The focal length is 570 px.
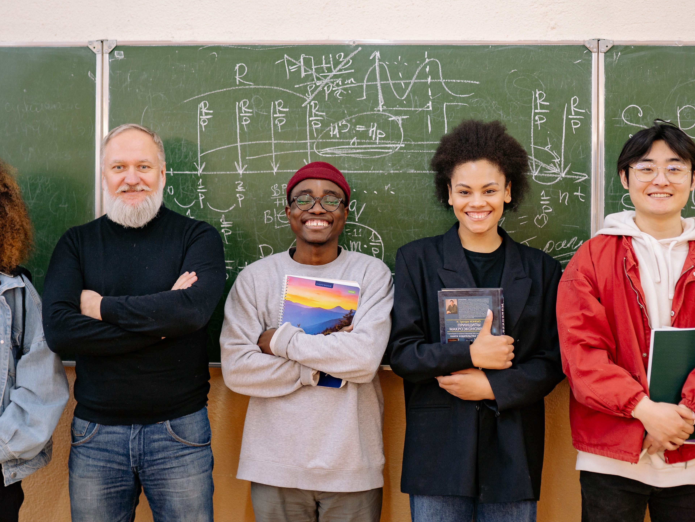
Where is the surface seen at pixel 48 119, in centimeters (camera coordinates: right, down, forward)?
(-143, -68, 286)

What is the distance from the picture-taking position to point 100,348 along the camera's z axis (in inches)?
86.5

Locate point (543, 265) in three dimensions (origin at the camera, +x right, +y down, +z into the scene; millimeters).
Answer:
(786, 15, 2244)

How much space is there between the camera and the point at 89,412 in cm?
234

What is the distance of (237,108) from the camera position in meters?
2.80

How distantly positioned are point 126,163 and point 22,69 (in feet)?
3.05

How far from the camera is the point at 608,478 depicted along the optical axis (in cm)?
203

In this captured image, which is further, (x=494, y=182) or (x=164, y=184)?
(x=164, y=184)

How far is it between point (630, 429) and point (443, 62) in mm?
1798

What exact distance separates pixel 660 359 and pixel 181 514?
1.89 metres

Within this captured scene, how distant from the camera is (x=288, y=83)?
9.12ft

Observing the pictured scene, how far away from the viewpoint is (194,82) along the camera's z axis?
281 centimetres

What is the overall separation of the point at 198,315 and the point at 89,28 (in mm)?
1654

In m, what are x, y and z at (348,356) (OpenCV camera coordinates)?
(0.01, 0.36, 2.17)

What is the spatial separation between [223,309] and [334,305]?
67cm

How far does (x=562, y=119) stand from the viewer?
266 centimetres

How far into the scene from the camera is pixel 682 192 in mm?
2036

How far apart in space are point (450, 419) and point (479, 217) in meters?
0.78

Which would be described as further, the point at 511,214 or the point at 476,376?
the point at 511,214

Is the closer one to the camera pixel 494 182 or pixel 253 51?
pixel 494 182

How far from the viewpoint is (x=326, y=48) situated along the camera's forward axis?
9.07ft
